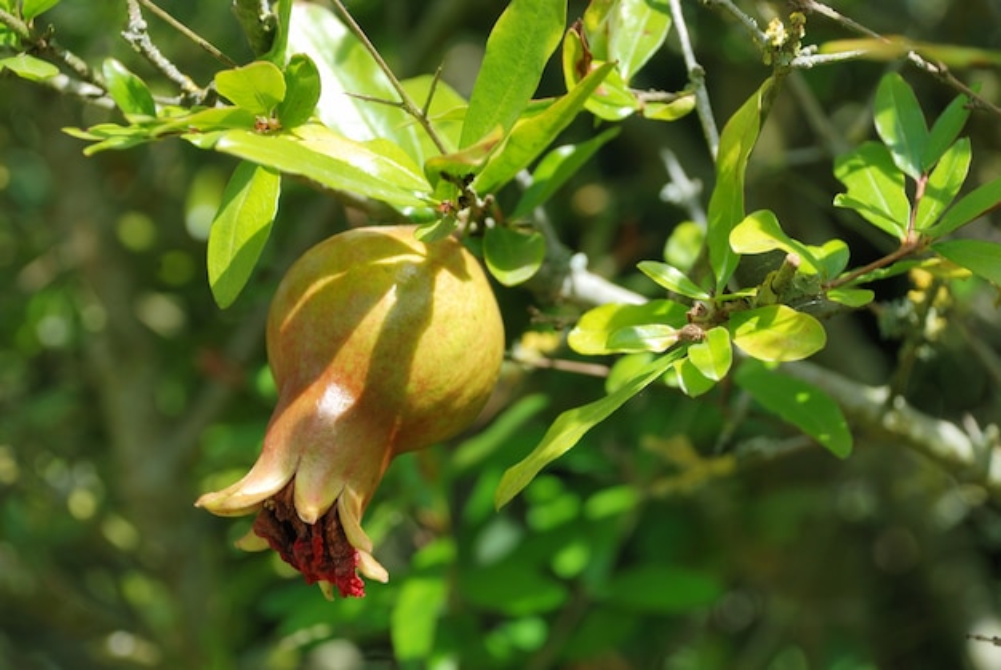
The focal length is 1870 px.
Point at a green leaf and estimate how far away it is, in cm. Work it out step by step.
Position in the image: (328, 160)
Opposite edges: (187, 135), (427, 186)
Apparent size = √((427 − 187)² + (186 − 135)²) = 245 px
Real size ≈ 4.8 cm
Depth = focal length × real size / apparent size = 1870 × 4.8 / 245 = 36.6 cm
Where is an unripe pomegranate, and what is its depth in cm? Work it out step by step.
Position in the image: (360, 389)
Opposite edges: (283, 558), (434, 242)
Apparent size = √((434 − 283)² + (558 − 242)²) = 350 px
Real size ≈ 7.3 cm
Depth = focal length × real size / apparent size = 1870 × 7.3 / 350 = 39.0 cm
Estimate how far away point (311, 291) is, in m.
0.393
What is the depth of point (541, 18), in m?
0.378
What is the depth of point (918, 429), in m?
0.481
